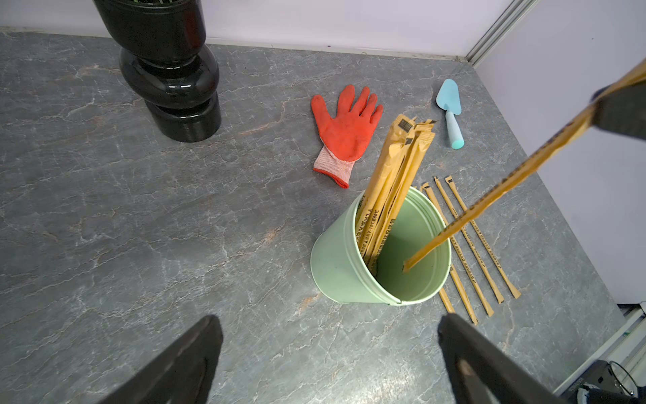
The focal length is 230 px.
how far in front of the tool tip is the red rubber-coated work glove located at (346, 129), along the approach About 37.6 centimeters, forward only.
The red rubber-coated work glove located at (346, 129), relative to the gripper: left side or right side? It's right for the red rubber-coated work glove located at (346, 129).
